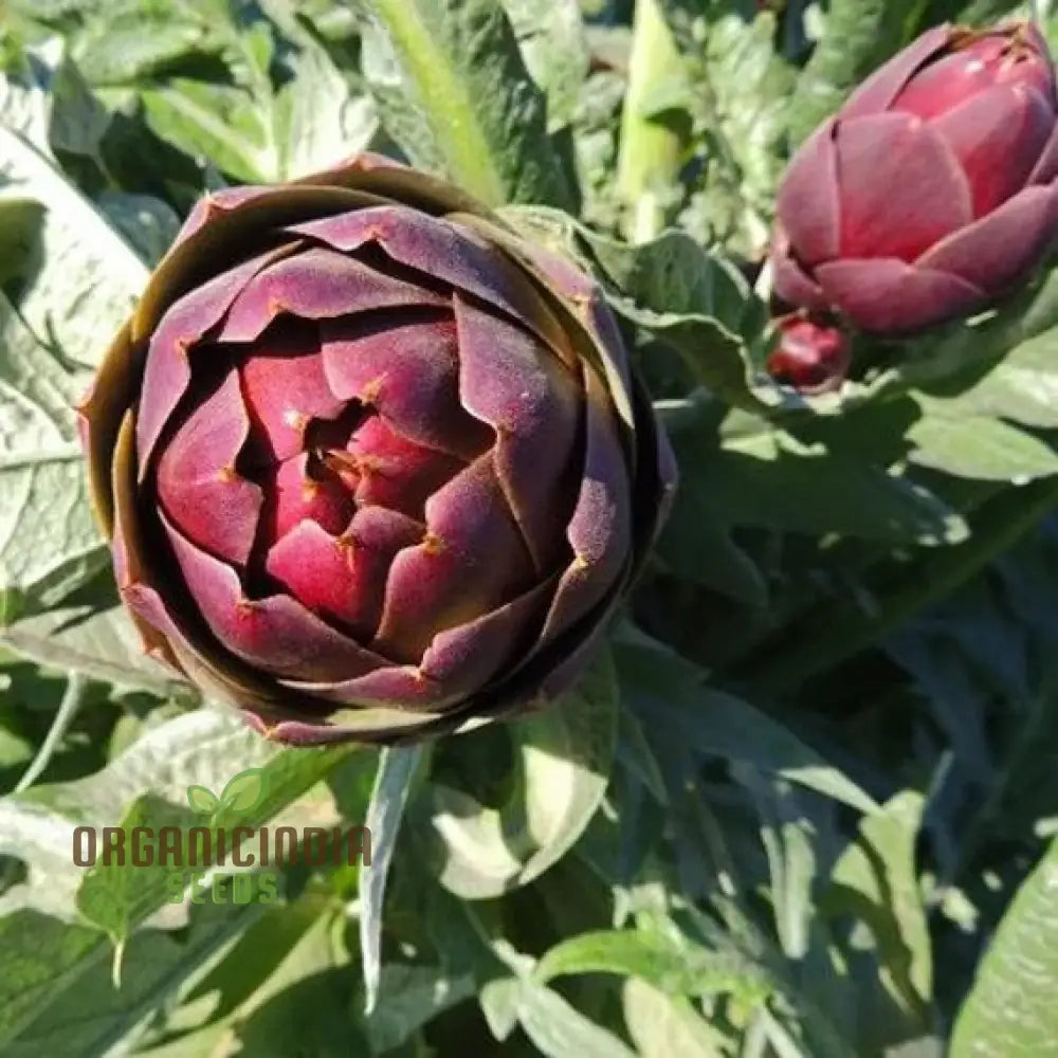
Question: Measure the straight-line distance from the green leaf seen at 785,499 to the serrated leaf seen at 719,722.
Answer: ~1.8 inches

Question: In the actual world, the smaller artichoke bud seen at 809,356 is how far from the purple artichoke seen at 372,460?
Answer: ~4.6 inches

Question: the camera and the serrated leaf seen at 719,722 more than 10 inches apart? Yes or no?
Answer: yes

